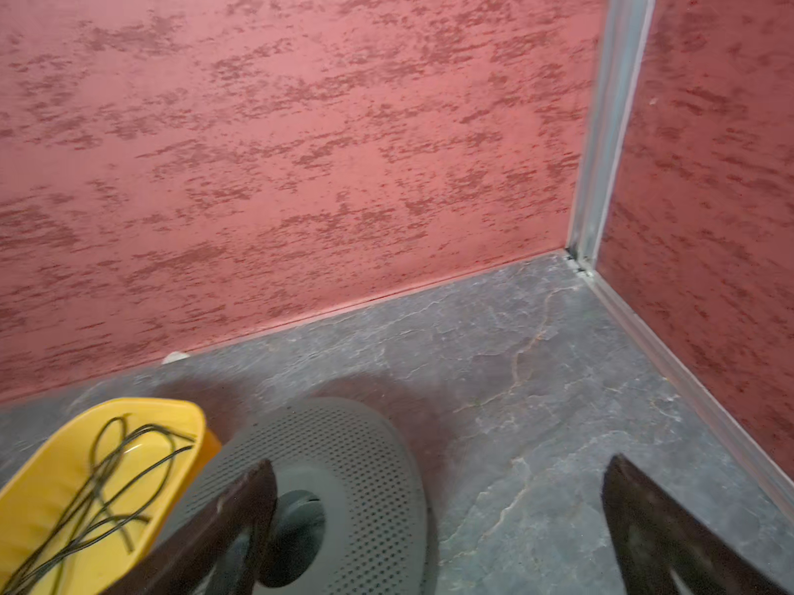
From fingertips to the yellow tray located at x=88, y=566, what's the distance?
A) 40.6 centimeters
B) 21.9 centimeters

A

